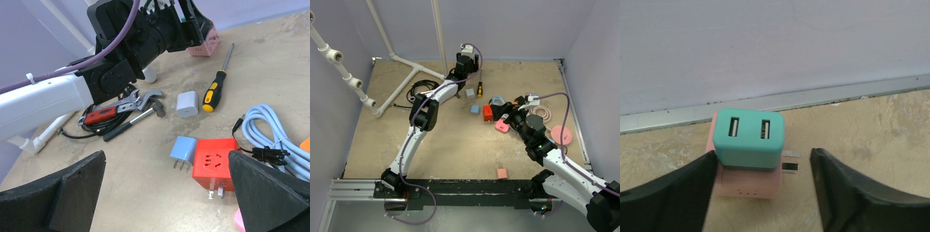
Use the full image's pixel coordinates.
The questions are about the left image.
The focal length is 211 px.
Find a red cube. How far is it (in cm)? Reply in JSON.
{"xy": [214, 164], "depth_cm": 28.4}
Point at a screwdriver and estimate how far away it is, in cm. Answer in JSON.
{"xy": [214, 89], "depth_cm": 40.4}
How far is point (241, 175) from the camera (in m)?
0.12
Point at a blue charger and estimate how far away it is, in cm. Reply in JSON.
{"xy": [182, 149], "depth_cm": 36.2}
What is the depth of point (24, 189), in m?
0.08
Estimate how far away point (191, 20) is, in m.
0.37
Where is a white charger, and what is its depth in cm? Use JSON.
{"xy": [187, 103], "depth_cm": 41.8}
